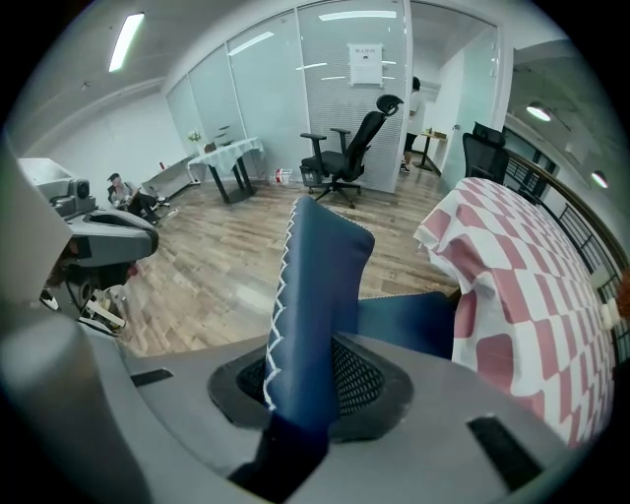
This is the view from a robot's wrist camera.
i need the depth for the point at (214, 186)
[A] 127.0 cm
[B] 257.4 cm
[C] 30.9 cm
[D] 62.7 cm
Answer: B
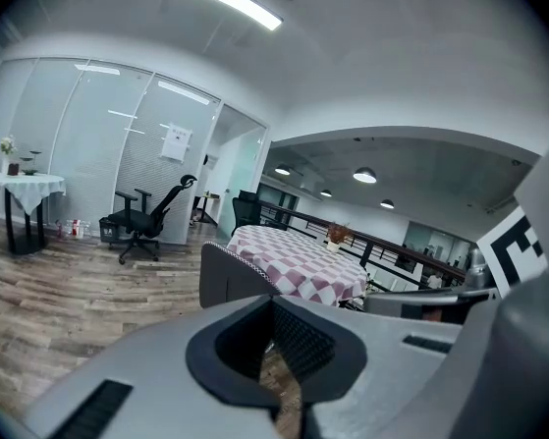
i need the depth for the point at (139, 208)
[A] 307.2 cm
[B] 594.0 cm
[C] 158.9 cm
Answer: C
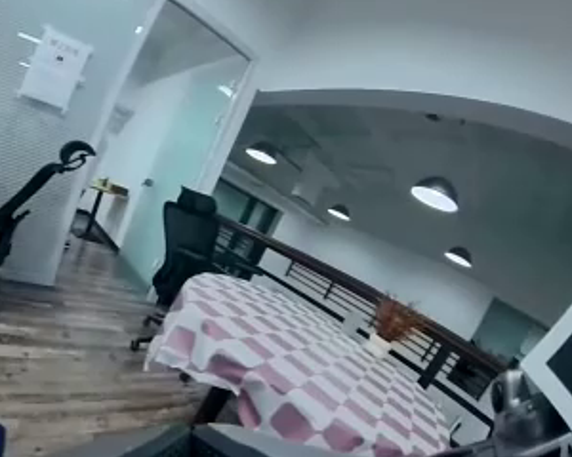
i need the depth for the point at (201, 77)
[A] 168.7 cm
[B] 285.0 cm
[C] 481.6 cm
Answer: B
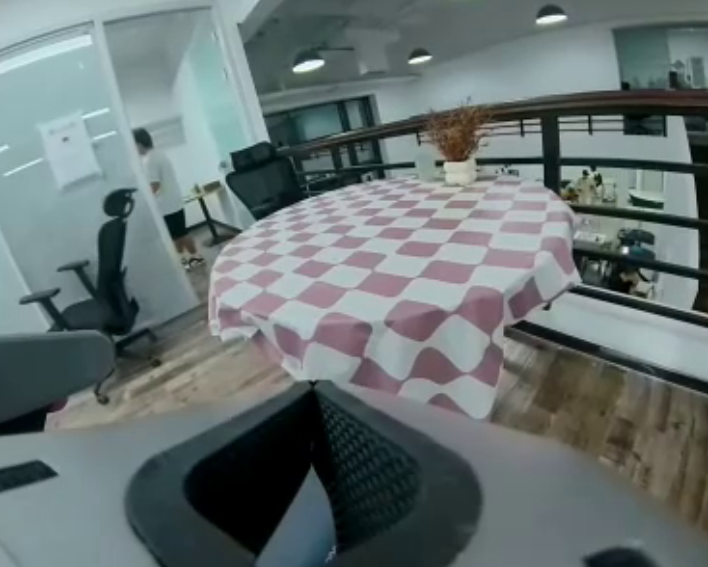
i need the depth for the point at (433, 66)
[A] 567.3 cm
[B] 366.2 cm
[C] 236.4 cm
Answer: A
